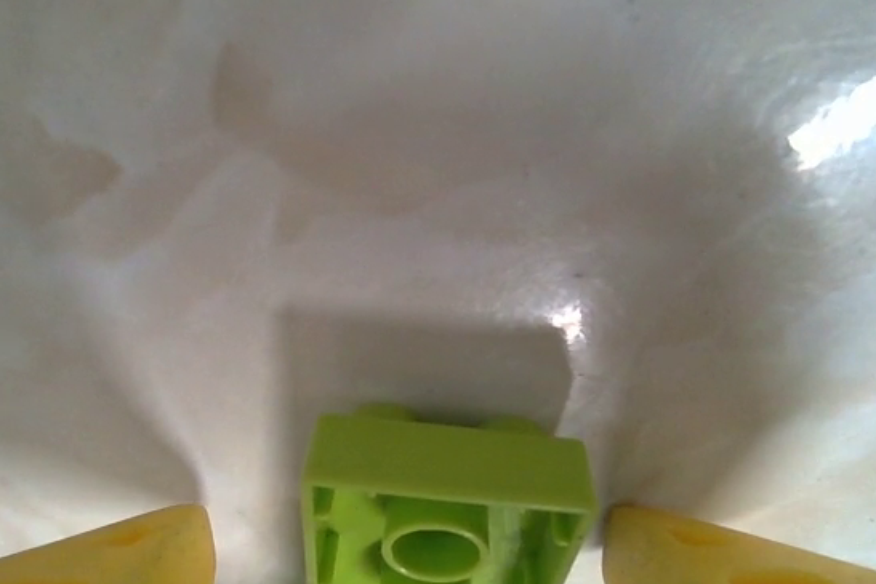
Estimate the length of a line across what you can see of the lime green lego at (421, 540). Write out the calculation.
Actual span: about 3.2 cm
Edges: (305, 540), (580, 540)
Span in pixels = 580 - 305 = 275 px
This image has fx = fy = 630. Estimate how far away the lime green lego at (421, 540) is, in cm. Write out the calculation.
Distance = focal length * actual span / span in pixels = 630 * 3.2 / 275 = 7.3 cm
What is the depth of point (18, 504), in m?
0.102
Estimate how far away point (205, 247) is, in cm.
6.7
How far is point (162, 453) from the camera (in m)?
0.090
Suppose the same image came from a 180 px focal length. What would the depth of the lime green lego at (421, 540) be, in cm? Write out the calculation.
Distance = focal length * actual span / span in pixels = 180 * 3.2 / 275 = 2.1 cm
